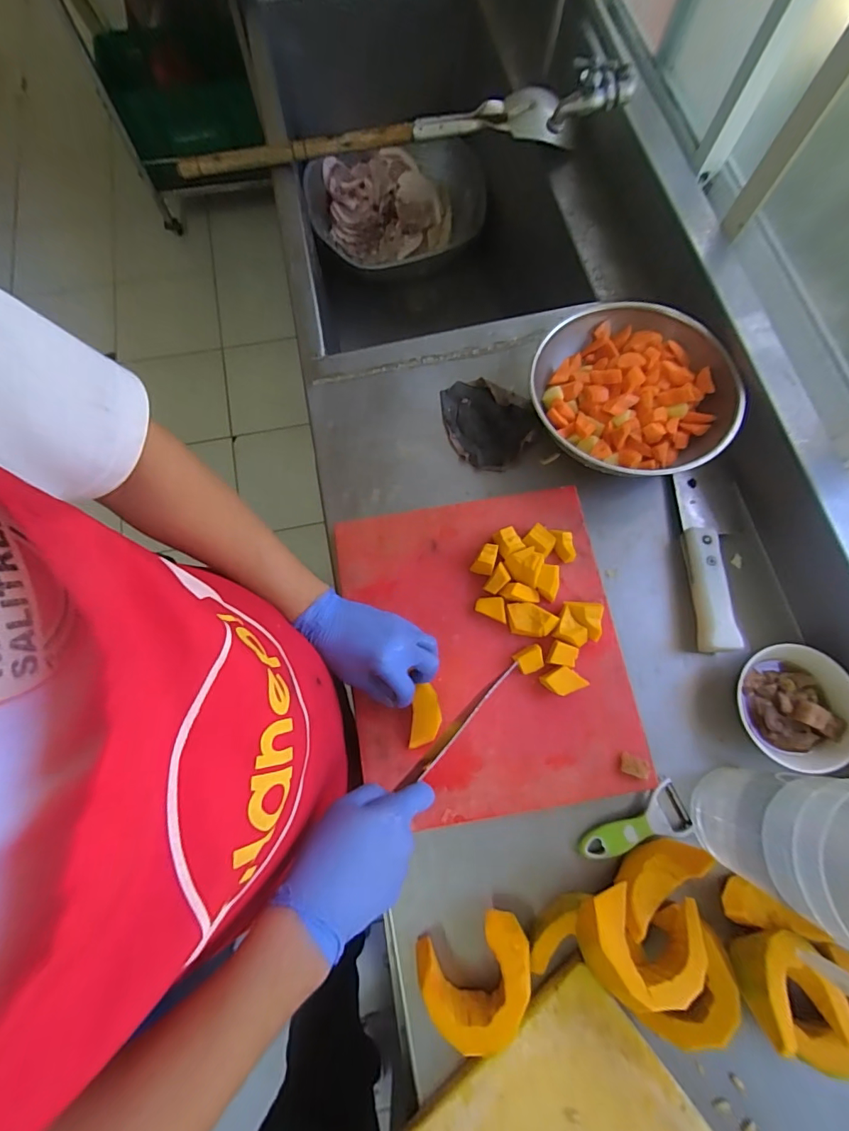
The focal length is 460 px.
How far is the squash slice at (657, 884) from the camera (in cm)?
50.1
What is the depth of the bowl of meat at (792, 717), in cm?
55.3
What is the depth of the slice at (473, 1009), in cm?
47.8
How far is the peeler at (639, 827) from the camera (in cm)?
53.3
